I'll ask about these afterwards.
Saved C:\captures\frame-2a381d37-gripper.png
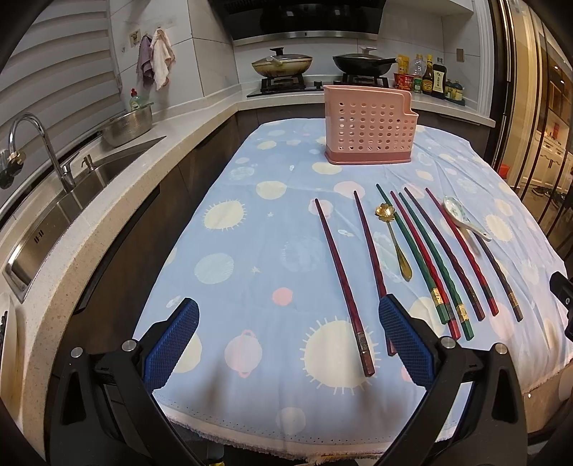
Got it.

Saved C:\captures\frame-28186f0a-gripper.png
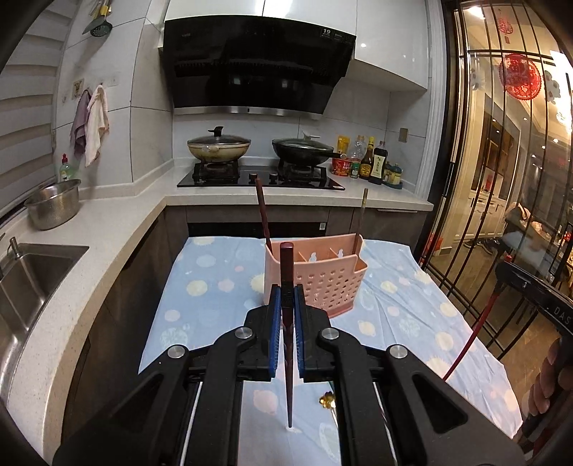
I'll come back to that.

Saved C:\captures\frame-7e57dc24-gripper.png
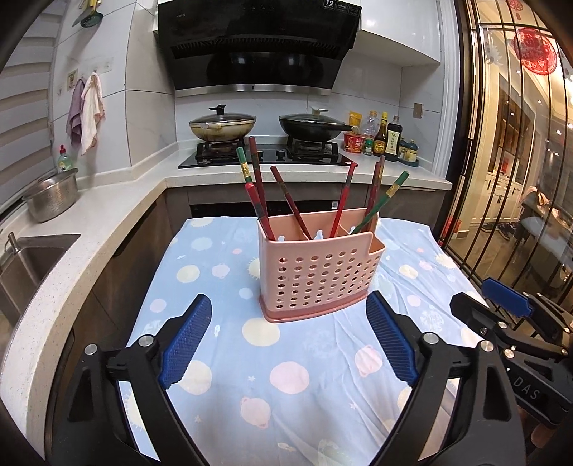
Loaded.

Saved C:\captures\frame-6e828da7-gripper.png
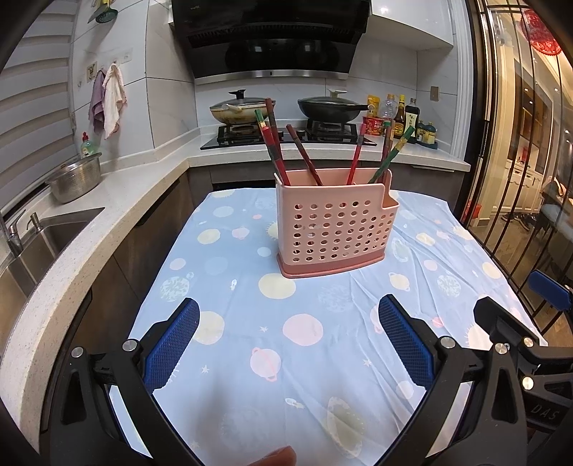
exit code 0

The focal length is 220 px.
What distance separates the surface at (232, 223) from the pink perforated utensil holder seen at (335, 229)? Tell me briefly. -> That's roughly 23.6 centimeters.
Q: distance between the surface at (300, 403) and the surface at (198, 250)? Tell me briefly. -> Straight line: 30.2 centimeters.
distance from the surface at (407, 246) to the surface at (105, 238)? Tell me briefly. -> Roughly 58.7 centimeters.
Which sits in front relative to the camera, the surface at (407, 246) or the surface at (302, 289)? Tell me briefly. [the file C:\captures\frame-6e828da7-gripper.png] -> the surface at (302, 289)
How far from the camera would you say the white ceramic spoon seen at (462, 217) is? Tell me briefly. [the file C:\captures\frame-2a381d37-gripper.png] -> It's 25.9 centimeters away.
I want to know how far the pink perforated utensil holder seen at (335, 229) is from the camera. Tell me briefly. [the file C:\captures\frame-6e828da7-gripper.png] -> Depth: 29.4 centimeters.
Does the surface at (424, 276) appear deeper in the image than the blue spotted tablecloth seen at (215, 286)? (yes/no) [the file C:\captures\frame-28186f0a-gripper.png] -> yes
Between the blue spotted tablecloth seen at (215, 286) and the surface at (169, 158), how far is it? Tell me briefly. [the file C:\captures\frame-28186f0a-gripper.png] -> Just about 105.7 centimeters.
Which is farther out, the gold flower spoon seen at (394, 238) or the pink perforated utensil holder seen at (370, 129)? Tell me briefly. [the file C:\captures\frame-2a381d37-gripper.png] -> The pink perforated utensil holder, it's more distant.
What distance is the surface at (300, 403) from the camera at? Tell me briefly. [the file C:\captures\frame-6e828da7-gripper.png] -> Approximately 17.7 centimeters.
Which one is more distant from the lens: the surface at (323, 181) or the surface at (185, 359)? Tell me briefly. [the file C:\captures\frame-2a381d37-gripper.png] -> The surface at (323, 181) sits farther back.
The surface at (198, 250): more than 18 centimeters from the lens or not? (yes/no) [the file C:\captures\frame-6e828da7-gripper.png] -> yes
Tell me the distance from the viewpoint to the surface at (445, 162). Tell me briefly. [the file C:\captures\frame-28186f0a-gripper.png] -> About 96.5 centimeters.
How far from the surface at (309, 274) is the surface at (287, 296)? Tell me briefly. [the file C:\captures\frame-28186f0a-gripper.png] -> They're about 22.1 centimeters apart.
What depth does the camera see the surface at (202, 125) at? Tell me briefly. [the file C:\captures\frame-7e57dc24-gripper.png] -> 79.9 centimeters, roughly.
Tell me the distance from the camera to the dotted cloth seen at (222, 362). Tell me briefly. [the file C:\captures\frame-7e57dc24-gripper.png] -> Roughly 24.4 centimeters.
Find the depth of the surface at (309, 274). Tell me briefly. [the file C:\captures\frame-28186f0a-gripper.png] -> 32.6 centimeters, roughly.
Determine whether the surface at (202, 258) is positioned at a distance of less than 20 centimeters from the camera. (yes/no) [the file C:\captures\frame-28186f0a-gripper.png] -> no
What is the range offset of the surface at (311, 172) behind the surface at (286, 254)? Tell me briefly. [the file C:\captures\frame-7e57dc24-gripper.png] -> by 53.2 centimeters
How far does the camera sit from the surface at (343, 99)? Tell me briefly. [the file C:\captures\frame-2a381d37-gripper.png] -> Approximately 31.1 centimeters.
